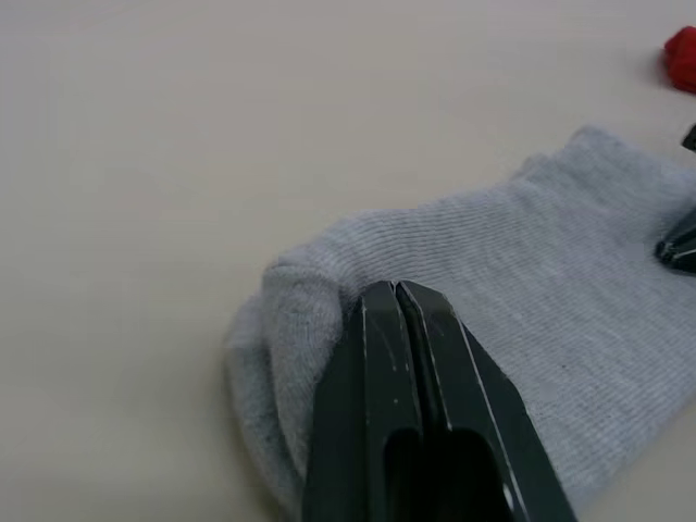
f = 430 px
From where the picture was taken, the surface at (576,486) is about 7.9 cm away.
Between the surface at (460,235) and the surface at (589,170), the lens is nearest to the surface at (460,235).
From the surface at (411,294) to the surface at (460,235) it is 3.9 cm.
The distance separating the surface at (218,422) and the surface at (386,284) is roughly 4.5 cm.
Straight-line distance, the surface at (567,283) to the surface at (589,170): 5.1 cm.
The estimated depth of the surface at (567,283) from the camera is 11.5 cm.
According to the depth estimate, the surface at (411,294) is 8.0 cm from the camera.
